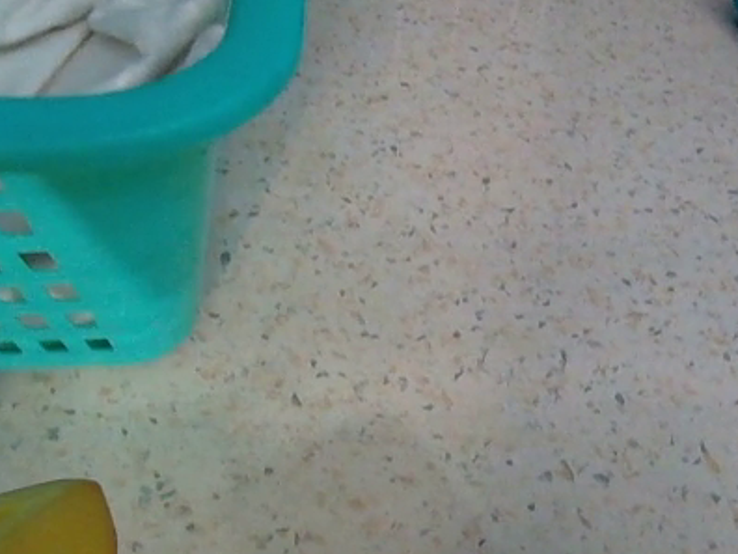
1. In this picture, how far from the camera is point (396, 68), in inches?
12.1 inches.
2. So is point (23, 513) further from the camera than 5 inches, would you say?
Nope.
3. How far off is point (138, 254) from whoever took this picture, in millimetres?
153 millimetres.
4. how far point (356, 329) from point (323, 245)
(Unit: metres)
0.036 metres.
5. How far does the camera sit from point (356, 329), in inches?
8.4 inches.
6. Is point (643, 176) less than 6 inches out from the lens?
Nope.
